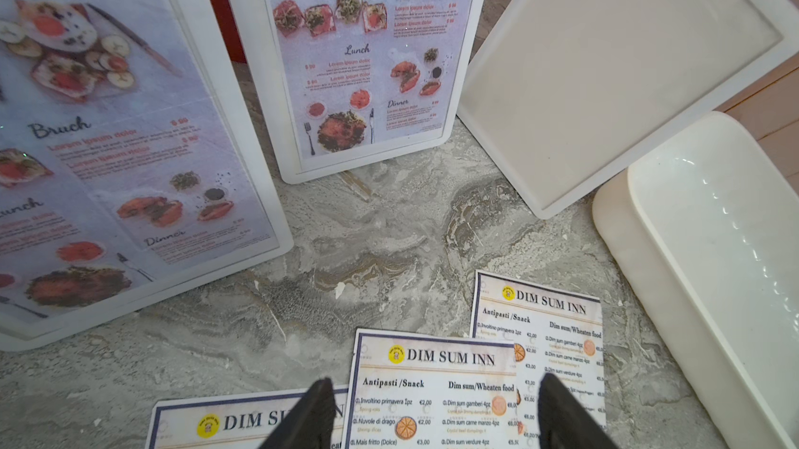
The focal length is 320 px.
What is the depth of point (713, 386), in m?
0.293
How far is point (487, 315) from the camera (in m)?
0.289
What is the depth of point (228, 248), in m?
0.219
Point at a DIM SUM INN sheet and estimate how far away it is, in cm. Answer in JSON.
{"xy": [429, 432], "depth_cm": 24.4}
